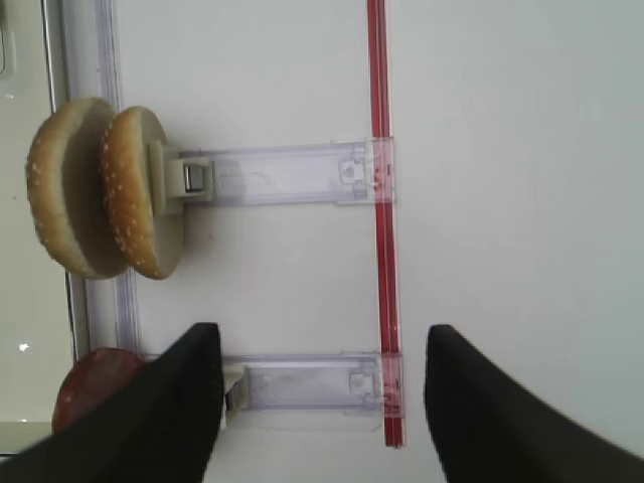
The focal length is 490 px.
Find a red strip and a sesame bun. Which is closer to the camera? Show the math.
Red strip: at (389, 334), depth ~ 29.5 cm
Sesame bun: at (65, 191), depth ~ 21.4 cm
Depths: 21.4 < 29.5
Answer: sesame bun
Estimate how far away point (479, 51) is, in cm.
28.0
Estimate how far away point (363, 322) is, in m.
0.296
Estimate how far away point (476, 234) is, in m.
0.287
